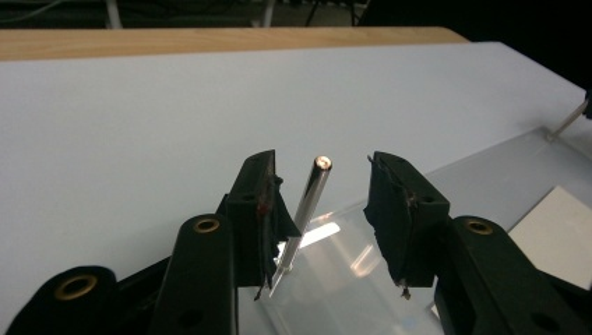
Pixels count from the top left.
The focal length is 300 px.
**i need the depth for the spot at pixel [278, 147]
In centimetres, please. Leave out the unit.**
20.2

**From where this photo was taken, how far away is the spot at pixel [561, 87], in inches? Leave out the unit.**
17.1

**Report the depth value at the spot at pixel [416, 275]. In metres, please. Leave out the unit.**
0.078

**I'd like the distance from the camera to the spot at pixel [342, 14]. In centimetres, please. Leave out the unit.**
231.9

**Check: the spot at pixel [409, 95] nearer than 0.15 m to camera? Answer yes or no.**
No

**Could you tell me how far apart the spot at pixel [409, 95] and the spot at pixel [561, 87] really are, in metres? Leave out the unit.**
0.306

